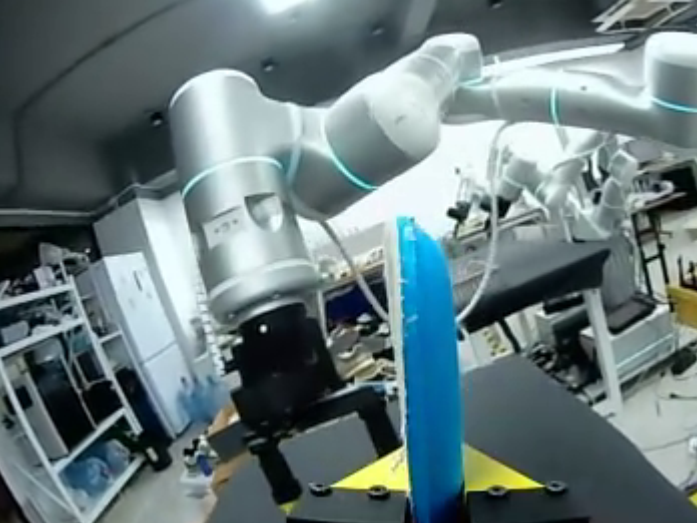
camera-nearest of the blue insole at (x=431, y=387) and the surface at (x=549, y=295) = blue insole at (x=431, y=387)
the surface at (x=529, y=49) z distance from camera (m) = 4.39
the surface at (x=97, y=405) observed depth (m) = 3.04
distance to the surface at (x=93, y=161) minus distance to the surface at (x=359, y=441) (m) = 3.60
